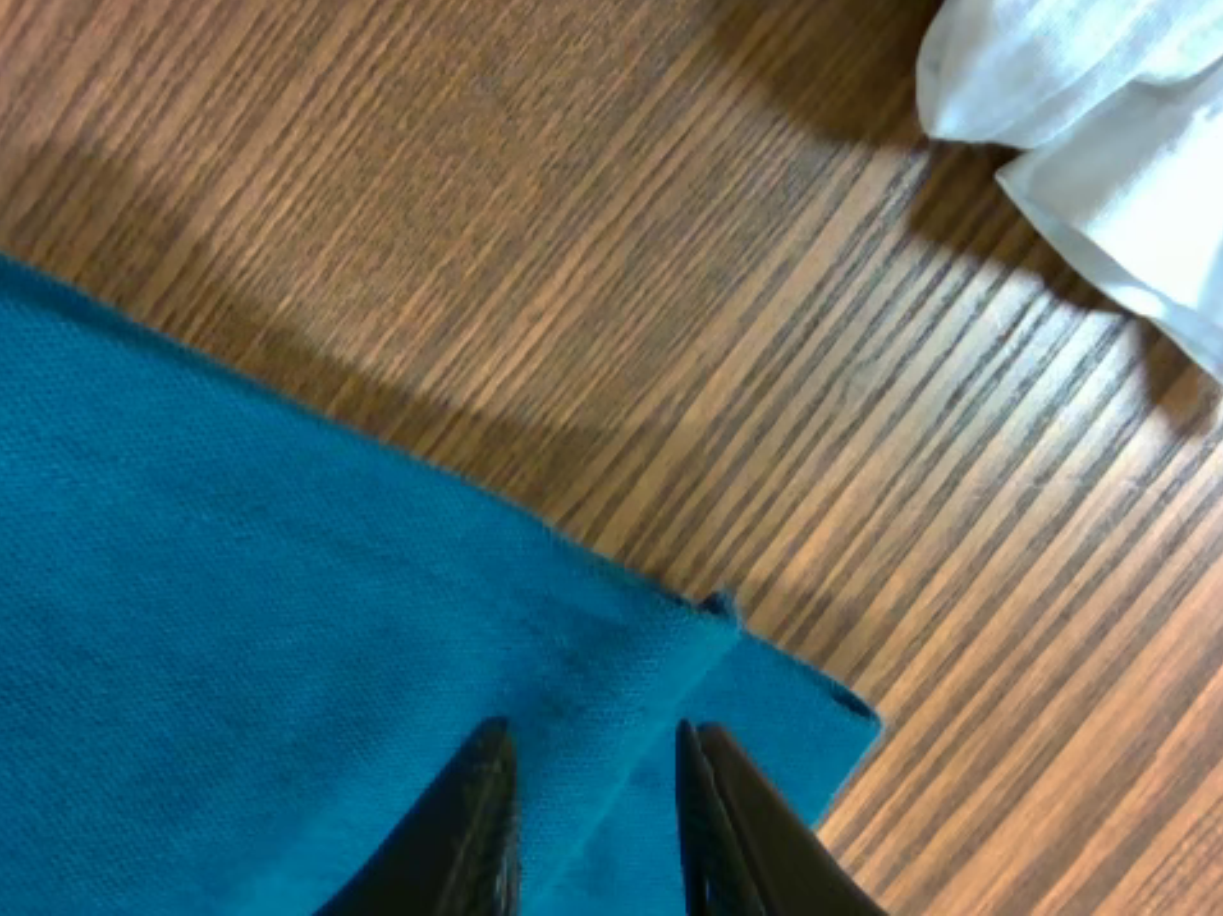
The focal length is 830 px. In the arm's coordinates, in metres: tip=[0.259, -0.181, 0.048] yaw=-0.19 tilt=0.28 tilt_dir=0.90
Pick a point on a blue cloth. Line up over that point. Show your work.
Blue cloth: pixel (177, 620)
Going straight down, the gripper lands at: (579, 603)
Offset right in the picture ~ -0.067 m
Offset up in the picture ~ -0.002 m
Picture right, in the arm's axes = (cos(yaw), sin(yaw)) = (cos(-0.19), sin(-0.19)) = (0.982, -0.189)
Picture up, in the arm's axes = (-sin(yaw), cos(yaw)) = (0.189, 0.982)
Move = offset right * picture right + offset up * picture up = -0.067 * (0.982, -0.189) + (-0.002) * (0.189, 0.982) = (-0.066, 0.011) m
Target = tip + move = (0.259, -0.181) + (-0.066, 0.011) = (0.193, -0.170) m
Length of the move = sqrt((-0.066)**2 + 0.011**2) = 0.067 m
Lined up already (within 0.02 m)? 0.067 >= 0.02, so no
